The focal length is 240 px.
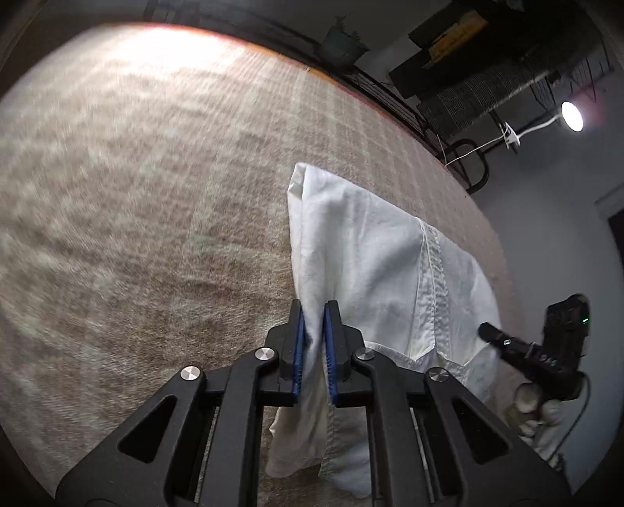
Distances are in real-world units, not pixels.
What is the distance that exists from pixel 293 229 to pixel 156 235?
86 millimetres

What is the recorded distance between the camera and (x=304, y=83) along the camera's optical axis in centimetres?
26.9

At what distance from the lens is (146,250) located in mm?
120

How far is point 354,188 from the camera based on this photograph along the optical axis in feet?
0.581

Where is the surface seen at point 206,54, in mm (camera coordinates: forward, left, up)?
(207, 132, 243)

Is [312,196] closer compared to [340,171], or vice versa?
[312,196]

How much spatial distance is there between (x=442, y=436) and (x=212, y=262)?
0.142m

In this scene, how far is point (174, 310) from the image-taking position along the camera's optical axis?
0.117 m

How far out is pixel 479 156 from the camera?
91.2 cm

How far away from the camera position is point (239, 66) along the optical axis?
0.221 m

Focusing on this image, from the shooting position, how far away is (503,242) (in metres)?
1.020

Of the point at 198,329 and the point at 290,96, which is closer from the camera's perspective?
the point at 198,329

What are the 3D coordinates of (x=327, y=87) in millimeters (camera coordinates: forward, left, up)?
(300, -23, 238)

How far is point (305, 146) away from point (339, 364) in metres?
0.194

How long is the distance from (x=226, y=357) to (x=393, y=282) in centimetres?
11.9

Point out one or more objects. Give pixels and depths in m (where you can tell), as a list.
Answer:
- dark wire rack [488, 90]
- small white garment [371, 265]: 0.155 m
- potted plant [343, 43]: 0.530 m
- tan checked table [137, 195]: 0.127 m

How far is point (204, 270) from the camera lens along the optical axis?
13.4 centimetres

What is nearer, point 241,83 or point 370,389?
point 370,389
